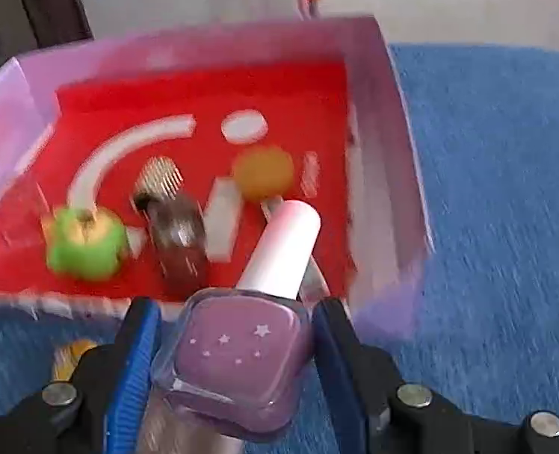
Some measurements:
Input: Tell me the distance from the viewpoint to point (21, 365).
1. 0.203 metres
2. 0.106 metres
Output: 1.
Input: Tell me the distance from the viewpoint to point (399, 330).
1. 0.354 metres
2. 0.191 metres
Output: 2.
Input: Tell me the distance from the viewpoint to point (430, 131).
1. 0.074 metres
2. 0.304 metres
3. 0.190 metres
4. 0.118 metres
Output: 2.
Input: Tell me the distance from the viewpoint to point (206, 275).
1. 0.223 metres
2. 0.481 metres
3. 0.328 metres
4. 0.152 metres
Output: 1.
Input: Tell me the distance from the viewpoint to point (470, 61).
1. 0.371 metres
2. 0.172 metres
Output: 1.
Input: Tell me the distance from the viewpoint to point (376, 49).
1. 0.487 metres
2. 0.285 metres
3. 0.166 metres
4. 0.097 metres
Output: 2.
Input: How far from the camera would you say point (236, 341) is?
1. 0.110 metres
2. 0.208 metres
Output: 1.
